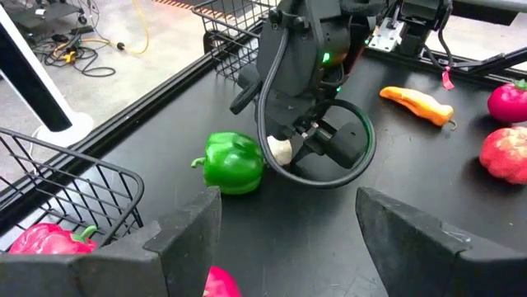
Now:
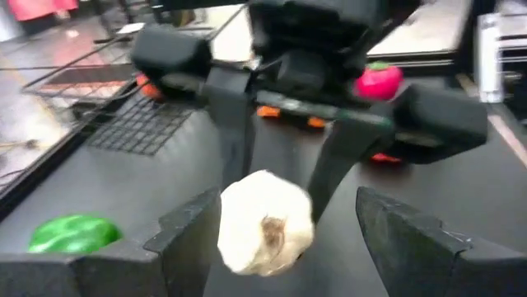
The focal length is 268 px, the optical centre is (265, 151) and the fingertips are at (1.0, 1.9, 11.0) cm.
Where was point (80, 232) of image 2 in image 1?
[235, 146]
